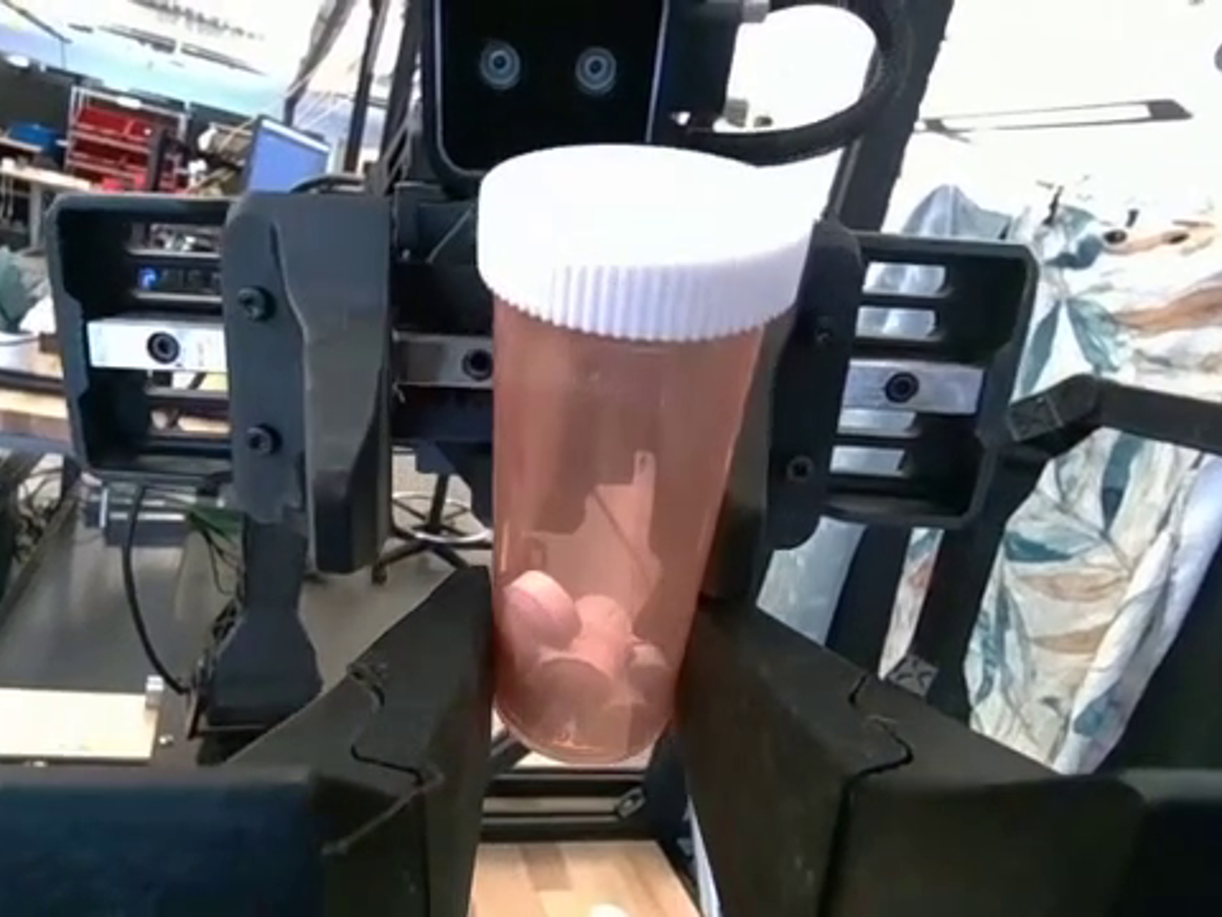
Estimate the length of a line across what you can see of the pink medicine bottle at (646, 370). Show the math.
True size ≈ 6.7 cm
Opposite edges: (646, 149), (646, 747)
Size in the image = 747 - 149 = 598 px
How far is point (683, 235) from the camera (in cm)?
6.9
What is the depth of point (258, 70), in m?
4.58
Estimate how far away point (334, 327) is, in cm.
12.3
